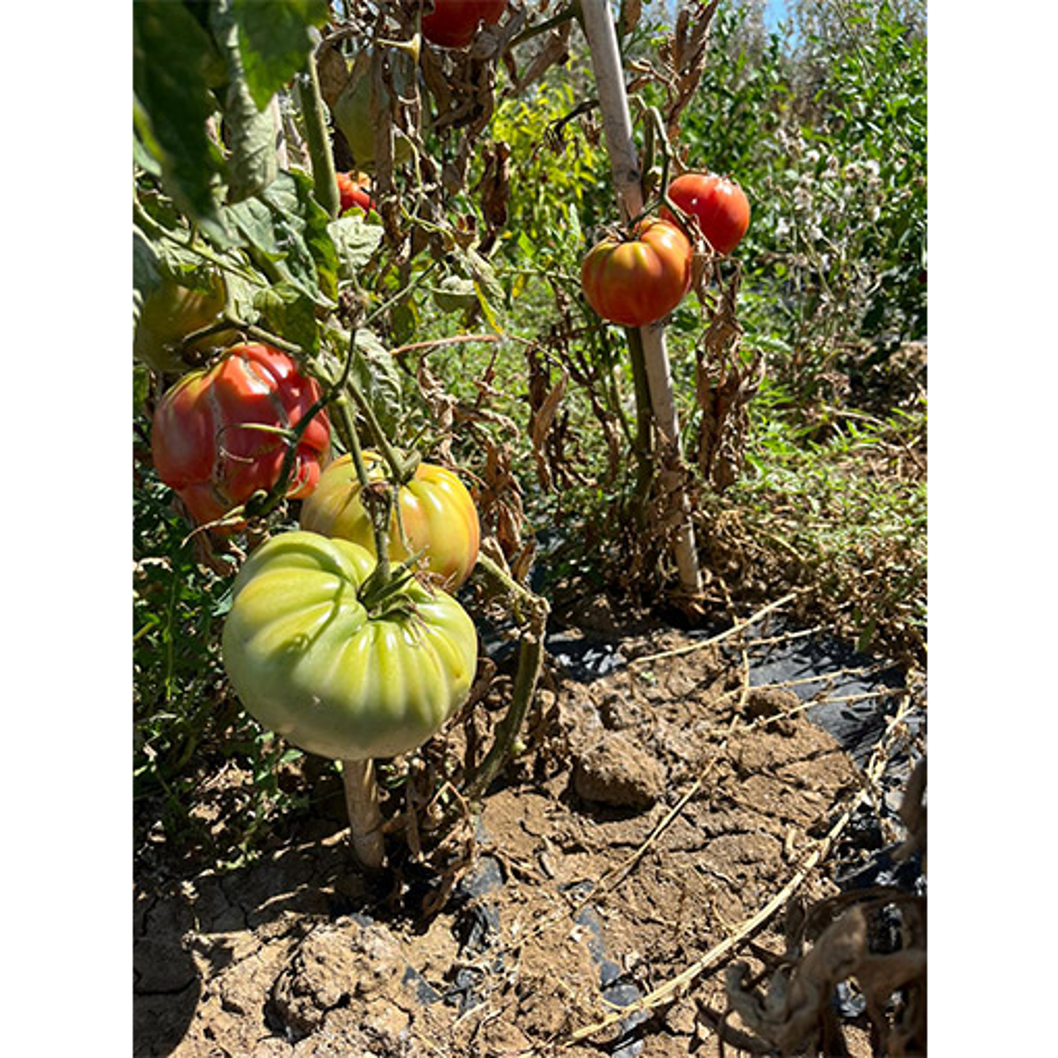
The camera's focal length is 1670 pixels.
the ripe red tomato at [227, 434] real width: 8.5 cm
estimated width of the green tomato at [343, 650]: 11.1 cm
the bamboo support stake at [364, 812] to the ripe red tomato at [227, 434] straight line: 30.6 cm
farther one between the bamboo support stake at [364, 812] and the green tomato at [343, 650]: the bamboo support stake
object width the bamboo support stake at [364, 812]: 1.9 cm
